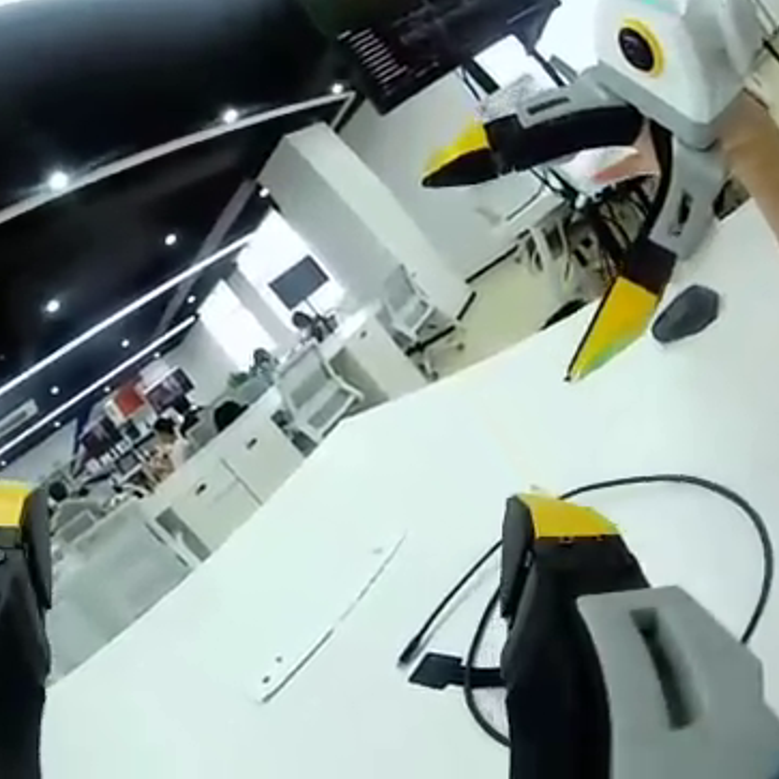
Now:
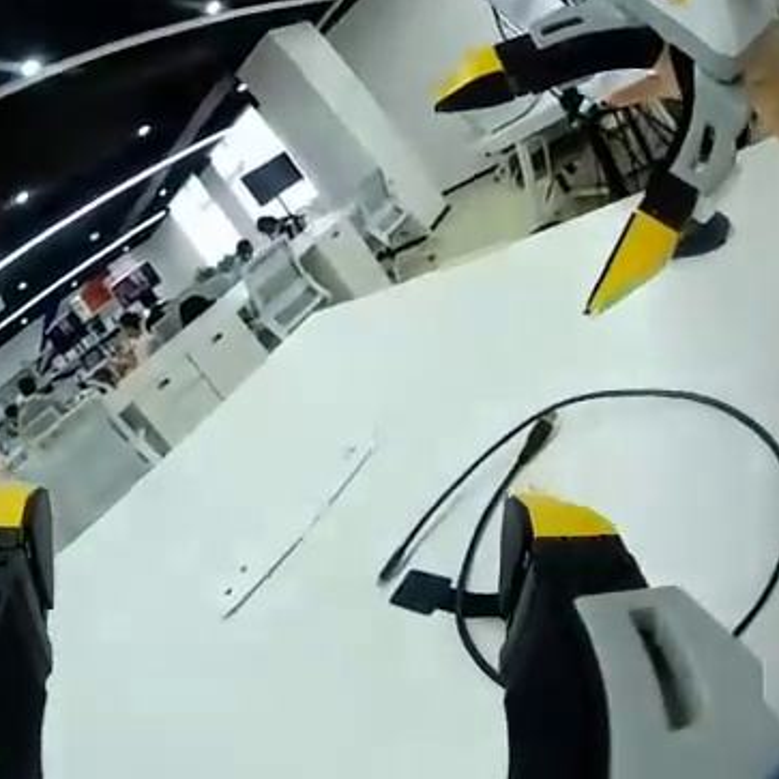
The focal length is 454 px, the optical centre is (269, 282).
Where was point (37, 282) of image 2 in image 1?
[70, 387]
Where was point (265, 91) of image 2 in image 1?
[285, 194]
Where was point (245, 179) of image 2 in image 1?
[272, 284]
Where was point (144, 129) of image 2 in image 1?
[171, 238]
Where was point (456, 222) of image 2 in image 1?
[481, 309]
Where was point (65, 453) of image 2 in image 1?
[102, 556]
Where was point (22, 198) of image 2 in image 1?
[53, 307]
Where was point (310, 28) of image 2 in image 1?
[325, 129]
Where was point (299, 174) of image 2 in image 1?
[325, 276]
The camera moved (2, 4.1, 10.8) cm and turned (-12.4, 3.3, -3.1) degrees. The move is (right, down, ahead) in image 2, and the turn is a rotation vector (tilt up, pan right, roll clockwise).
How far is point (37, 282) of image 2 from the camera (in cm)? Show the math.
Match in image 1: (70, 387)
Lens distortion: too large to triangulate
Depth by eye ≈ 511.0 cm
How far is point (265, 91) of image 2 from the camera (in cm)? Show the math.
Match in image 1: (285, 194)
Lens distortion: too large to triangulate
Depth by eye ≈ 463.8 cm
